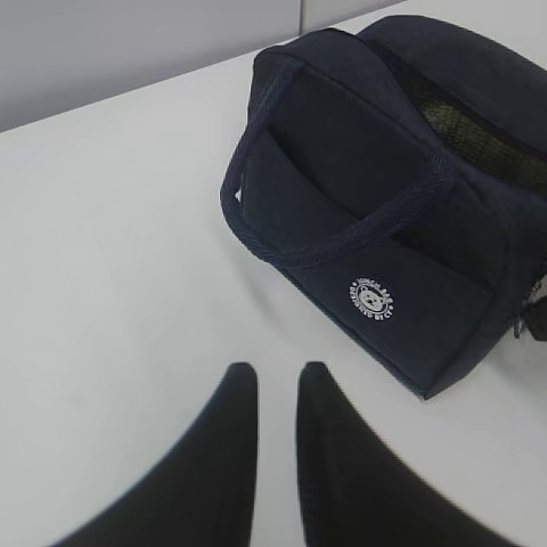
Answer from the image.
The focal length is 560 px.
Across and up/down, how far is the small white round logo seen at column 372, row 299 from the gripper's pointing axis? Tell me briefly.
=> Move the gripper 6.7 cm right and 9.1 cm down.
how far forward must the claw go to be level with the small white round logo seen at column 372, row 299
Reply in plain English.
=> The small white round logo seen at column 372, row 299: 24.3 cm.
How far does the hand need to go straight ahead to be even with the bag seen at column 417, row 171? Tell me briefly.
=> 19.0 cm ahead.
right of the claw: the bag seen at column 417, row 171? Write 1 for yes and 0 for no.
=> 1
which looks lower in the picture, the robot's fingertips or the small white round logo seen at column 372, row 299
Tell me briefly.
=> In the picture, the robot's fingertips appear lower than the small white round logo seen at column 372, row 299.
